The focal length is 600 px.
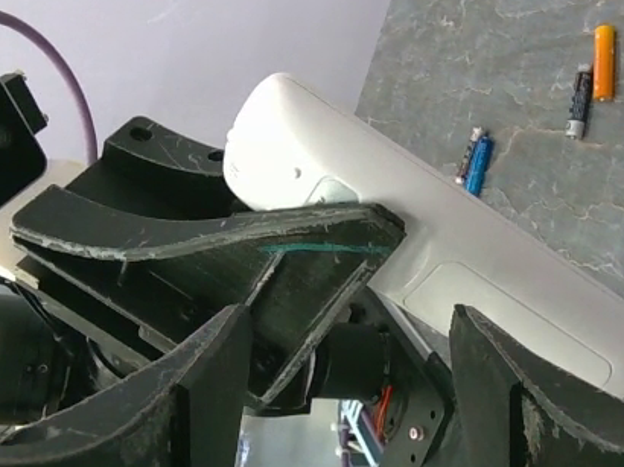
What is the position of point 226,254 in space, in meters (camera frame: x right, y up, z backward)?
(-0.025, -0.006, -0.181)

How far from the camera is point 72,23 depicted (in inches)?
23.92

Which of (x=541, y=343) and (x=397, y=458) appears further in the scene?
(x=397, y=458)

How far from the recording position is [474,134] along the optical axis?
42.3 centimetres

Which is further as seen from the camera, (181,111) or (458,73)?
(181,111)

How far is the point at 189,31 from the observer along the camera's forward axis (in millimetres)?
636

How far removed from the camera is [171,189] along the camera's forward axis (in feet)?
0.725

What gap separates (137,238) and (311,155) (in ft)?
0.207

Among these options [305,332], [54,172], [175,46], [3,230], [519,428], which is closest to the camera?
[519,428]

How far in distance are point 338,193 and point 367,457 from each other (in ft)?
1.309

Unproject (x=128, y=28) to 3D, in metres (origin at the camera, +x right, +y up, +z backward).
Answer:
(-0.185, 0.208, -0.621)

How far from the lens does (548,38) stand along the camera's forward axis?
0.377 metres

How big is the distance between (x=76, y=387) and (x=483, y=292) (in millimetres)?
191

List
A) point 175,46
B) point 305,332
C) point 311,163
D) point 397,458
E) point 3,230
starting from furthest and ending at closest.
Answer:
point 175,46 → point 397,458 → point 3,230 → point 305,332 → point 311,163

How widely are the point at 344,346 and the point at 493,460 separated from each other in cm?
36.1

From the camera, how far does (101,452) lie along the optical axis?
66 mm

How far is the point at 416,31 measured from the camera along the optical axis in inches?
21.63

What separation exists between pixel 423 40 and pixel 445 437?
1.115ft

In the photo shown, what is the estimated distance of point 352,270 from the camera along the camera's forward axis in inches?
6.47

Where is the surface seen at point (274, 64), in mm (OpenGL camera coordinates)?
(-40, 187, -669)

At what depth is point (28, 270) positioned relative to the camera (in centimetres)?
19.8

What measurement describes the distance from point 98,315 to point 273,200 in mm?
77

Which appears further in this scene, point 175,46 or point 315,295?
point 175,46
